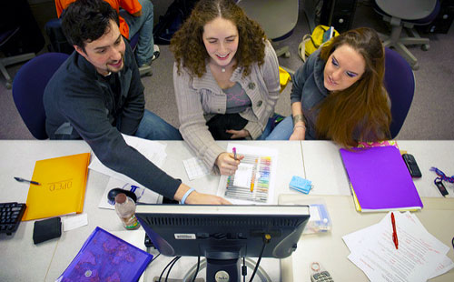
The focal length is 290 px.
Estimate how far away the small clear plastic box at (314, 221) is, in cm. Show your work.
Edges: (278, 202), (325, 202)
Actual size across the view: about 17.1 cm
Size in pixels = 325 - 278 = 47 px
Distance = focal length * actual size / size in pixels = 290 * 17.1 / 47 = 105.5 cm
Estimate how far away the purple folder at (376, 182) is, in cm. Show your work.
Edges: (340, 149), (422, 207)
Actual size across the view: about 39.9 cm
Size in pixels = sqrt((422 - 340)^2 + (207 - 149)^2) = 100 px
Distance = focal length * actual size / size in pixels = 290 * 39.9 / 100 = 115.7 cm
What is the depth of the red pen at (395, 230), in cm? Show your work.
Edges: (392, 211), (396, 249)
Actual size across the view: about 13.0 cm
Size in pixels = sqrt((396 - 392)^2 + (249 - 211)^2) = 38 px
Distance = focal length * actual size / size in pixels = 290 * 13.0 / 38 = 99.2 cm
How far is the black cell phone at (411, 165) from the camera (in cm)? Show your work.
Edges: (406, 153), (418, 178)
Actual size across the view: about 11.3 cm
Size in pixels = sqrt((418 - 406)^2 + (178 - 153)^2) = 28 px
Distance = focal length * actual size / size in pixels = 290 * 11.3 / 28 = 117.0 cm
